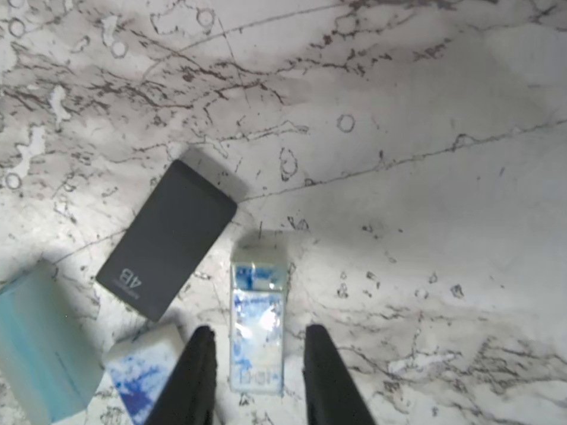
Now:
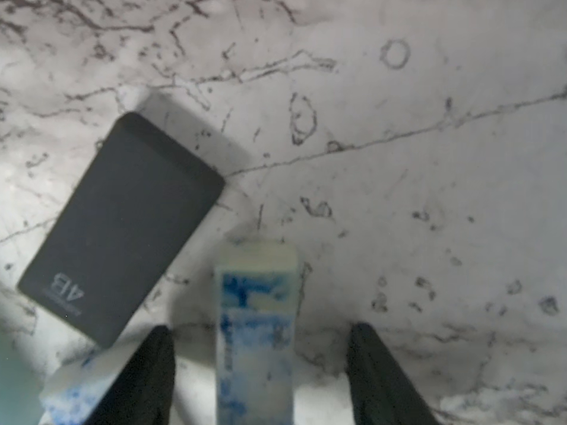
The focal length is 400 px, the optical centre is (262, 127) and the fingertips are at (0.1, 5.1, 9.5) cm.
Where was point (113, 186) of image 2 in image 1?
[164, 210]
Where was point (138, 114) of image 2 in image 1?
[181, 161]
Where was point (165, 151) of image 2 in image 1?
[201, 186]
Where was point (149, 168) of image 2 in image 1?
[190, 197]
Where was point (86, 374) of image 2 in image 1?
[137, 345]
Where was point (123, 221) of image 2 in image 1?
[171, 232]
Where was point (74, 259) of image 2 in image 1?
[135, 259]
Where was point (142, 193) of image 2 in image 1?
[184, 213]
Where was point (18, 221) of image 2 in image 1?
[93, 234]
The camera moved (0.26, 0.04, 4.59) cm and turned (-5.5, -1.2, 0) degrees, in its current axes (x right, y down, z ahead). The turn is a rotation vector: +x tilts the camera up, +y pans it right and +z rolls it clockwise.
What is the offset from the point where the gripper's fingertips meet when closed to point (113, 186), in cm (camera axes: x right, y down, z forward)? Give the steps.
In image 1: (164, 210)
Lens distortion: small
Without the rotation = (164, 210) rotated by (5.5, 1.2, 0) degrees = (174, 170)
Disparity in x = 174 − 113 = 61 px
Pixels from centre = 174 − 262 = -88 px
Depth = (focal length × move right − pixels from centre × move ahead) / disparity = (400 × 0.26 − (-88) × 4.59) / 61 = (104 − (-403.92)) / 61 = 507.92 / 61 = 8.3 cm
Right of the camera = (x − centre x) × depth / focal length = (113 − 262) × 8.3 / 400 = -3.1 cm
Down from the camera = (y − centre y) × depth / focal length = (186 − 127) × 8.3 / 400 = 1.2 cm
Offset = (right, down, depth) − fingertips = (-3.1, 1.2, 8.3) − (0.1, 5.1, 9.5) = (-3.2, -3.9, -1.2) cm
Between the fingers? no
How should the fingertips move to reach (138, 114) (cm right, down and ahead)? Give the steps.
In image 1: (181, 161)
Lens distortion: small
Without the rotation = (181, 161) rotated by (5.5, 1.2, 0) degrees = (190, 122)
Disparity in x = 190 − 138 = 52 px
Pixels from centre = 190 − 262 = -72 px
Depth = (focal length × move right − pixels from centre × move ahead) / disparity = (400 × 0.26 − (-72) × 4.59) / 52 = (104 − (-330.48)) / 52 = 434.48 / 52 = 8.4 cm
Right of the camera = (x − centre x) × depth / focal length = (138 − 262) × 8.4 / 400 = -2.6 cm
Down from the camera = (y − centre y) × depth / focal length = (114 − 127) × 8.4 / 400 = -0.3 cm
Offset = (right, down, depth) − fingertips = (-2.6, -0.3, 8.4) − (0.1, 5.1, 9.5) = (-2.7, -5.4, -1.1) cm
Between the fingers? no
